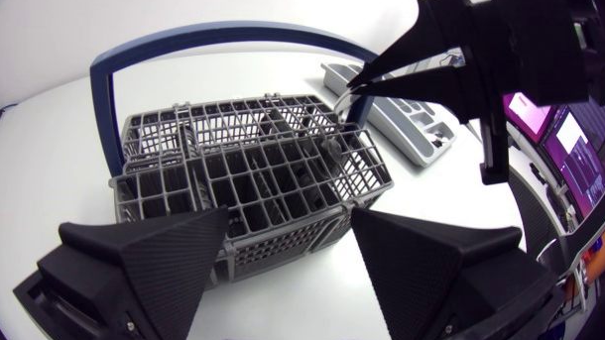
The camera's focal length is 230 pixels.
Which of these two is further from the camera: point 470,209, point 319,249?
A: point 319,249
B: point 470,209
B
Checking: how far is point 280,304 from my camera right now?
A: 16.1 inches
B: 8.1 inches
B
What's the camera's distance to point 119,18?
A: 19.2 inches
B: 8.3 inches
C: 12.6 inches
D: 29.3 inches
C
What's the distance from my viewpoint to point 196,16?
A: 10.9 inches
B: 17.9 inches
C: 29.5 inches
B
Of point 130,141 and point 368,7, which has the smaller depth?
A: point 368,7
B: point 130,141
B
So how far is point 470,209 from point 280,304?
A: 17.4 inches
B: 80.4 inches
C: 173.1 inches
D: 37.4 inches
A
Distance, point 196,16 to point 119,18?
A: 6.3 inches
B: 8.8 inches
B
